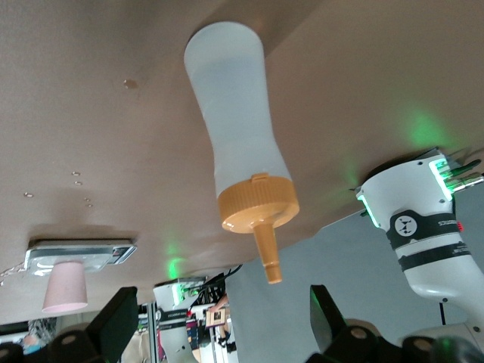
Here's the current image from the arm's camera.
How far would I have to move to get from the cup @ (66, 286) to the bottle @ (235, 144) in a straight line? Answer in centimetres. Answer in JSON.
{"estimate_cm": 54.0}
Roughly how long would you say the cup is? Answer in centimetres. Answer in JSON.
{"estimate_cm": 9.7}
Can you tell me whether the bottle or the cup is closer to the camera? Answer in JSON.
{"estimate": "bottle"}
